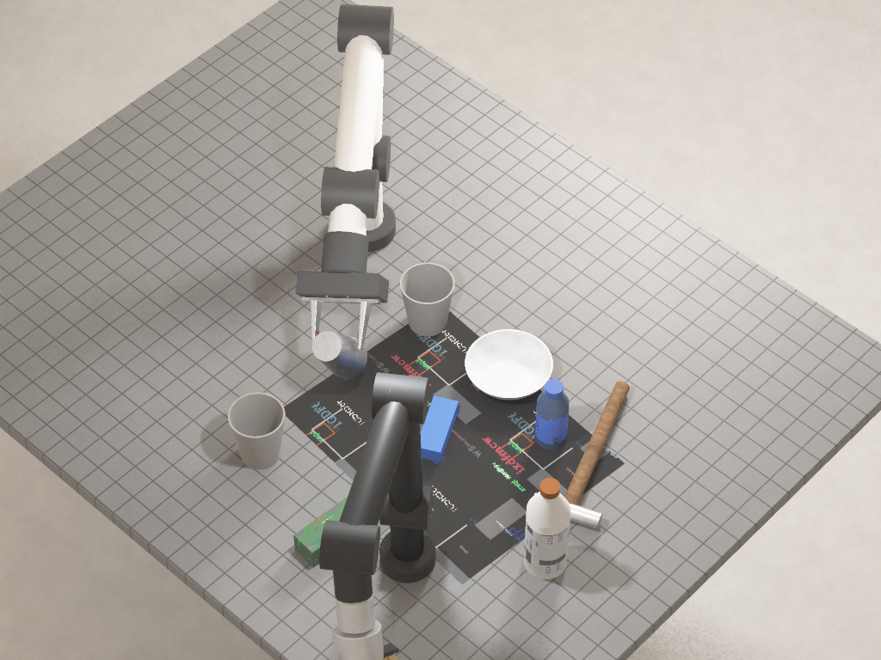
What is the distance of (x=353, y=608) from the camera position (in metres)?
2.958

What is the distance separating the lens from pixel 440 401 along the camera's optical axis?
3.610 m

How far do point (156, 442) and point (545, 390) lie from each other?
2.096ft

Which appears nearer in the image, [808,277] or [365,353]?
[365,353]

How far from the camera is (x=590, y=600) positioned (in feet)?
11.151

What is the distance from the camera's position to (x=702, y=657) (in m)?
4.201

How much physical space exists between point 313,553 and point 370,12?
34.83 inches

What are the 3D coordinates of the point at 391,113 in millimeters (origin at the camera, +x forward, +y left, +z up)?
(4067, 91, 396)

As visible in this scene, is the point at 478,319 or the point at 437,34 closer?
the point at 478,319

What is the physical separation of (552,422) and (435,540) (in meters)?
0.266

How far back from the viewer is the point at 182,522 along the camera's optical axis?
3492 millimetres

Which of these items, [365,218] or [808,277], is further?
[808,277]

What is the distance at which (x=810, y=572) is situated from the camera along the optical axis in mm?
4323

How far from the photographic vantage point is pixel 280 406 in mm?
3510

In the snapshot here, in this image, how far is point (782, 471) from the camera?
3553mm

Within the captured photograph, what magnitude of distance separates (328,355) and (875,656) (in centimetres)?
137.8

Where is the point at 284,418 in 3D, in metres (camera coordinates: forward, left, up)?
(3.492, 0.245, -0.139)
